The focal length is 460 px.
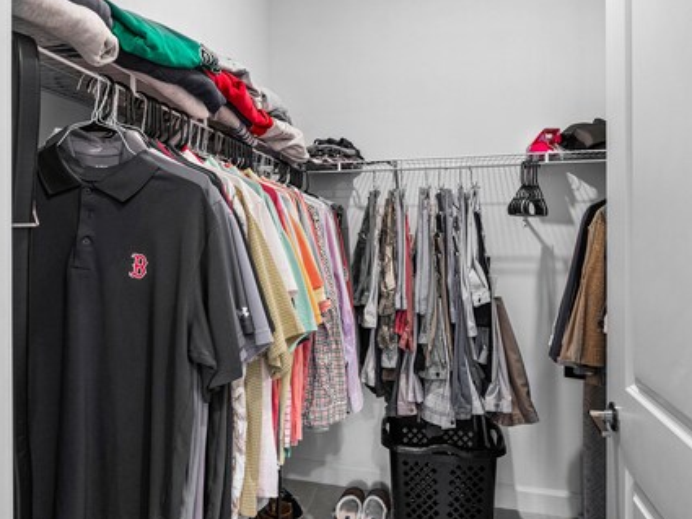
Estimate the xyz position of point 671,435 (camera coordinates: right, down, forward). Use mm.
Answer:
(537, 289, 794)

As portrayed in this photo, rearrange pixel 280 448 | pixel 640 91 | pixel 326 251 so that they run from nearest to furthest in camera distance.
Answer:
pixel 640 91
pixel 280 448
pixel 326 251

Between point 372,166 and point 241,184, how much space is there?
1251 mm

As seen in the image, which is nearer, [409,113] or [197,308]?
[197,308]

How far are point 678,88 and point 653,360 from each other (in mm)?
471

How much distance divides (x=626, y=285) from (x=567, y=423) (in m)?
1.54

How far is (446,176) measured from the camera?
236 centimetres

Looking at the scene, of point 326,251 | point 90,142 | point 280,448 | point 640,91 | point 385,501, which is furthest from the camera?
point 385,501

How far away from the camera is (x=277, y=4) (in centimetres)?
252

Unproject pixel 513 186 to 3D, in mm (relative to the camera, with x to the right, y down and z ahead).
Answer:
(824, -366, 2285)

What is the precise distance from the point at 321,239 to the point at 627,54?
114 cm

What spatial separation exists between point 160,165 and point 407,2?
6.32 ft

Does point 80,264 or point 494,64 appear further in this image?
point 494,64

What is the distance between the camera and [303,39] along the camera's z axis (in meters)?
2.50

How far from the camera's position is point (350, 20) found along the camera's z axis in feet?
7.98

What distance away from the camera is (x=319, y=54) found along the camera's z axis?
248cm

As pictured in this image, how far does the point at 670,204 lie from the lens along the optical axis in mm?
767

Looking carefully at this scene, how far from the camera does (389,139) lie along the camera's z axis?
2416 millimetres

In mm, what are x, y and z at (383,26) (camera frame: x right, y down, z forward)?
(195, -1241, 2396)

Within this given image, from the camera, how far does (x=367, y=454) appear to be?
247 centimetres

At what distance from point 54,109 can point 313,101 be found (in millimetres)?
1528

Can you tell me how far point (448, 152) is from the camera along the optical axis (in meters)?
2.34

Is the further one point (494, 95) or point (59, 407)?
point (494, 95)
